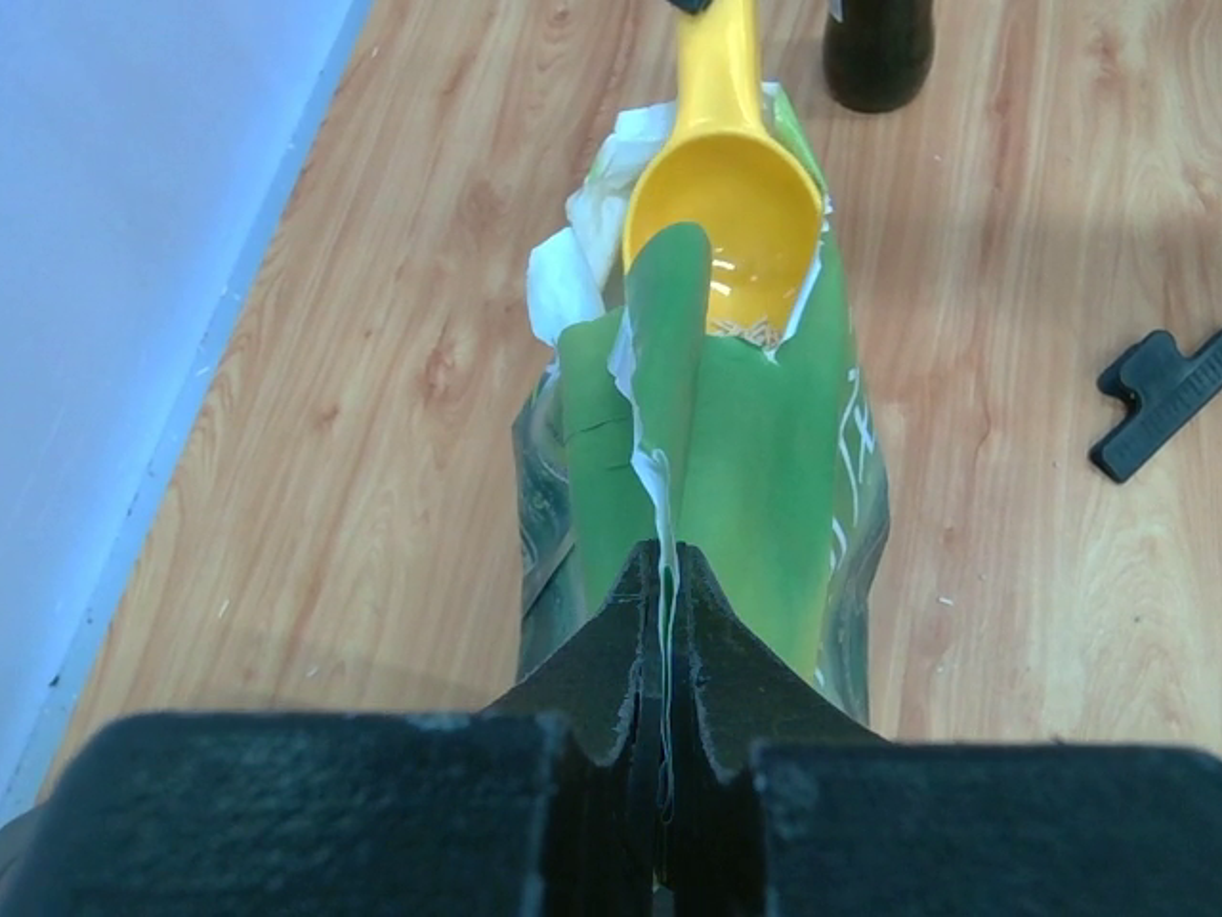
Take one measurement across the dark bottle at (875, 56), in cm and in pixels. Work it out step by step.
True span ≈ 6.1 cm
Edge pixels: (823, 56), (930, 56)
Span in the image = 930 - 823 = 107 px
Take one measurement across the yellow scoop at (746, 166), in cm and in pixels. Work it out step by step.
True span ≈ 4.0 cm
Edge pixels: (665, 147), (813, 183)
Span in the image = sqrt((813 - 665)^2 + (183 - 147)^2) = 152 px
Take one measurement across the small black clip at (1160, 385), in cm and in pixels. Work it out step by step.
True span ≈ 4.4 cm
Edge pixels: (1127, 351), (1191, 417)
Span in the image = sqrt((1191 - 1127)^2 + (417 - 351)^2) = 92 px
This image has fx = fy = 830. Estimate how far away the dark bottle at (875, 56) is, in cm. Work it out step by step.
Depth = focal length * true span / span in the image = 830 * 6.1 / 107 = 47.3 cm
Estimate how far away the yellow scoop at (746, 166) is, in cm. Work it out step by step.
Depth = focal length * true span / span in the image = 830 * 4.0 / 152 = 21.8 cm
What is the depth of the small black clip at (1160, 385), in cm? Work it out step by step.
Depth = focal length * true span / span in the image = 830 * 4.4 / 92 = 39.7 cm
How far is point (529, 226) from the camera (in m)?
0.509
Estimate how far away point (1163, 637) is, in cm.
37.0
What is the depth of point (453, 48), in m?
0.575
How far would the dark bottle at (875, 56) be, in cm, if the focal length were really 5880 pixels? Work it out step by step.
Depth = focal length * true span / span in the image = 5880 * 6.1 / 107 = 335.2 cm
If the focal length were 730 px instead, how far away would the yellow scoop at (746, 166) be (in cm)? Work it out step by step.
Depth = focal length * true span / span in the image = 730 * 4.0 / 152 = 19.2 cm
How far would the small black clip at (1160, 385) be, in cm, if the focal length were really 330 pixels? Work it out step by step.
Depth = focal length * true span / span in the image = 330 * 4.4 / 92 = 15.8 cm
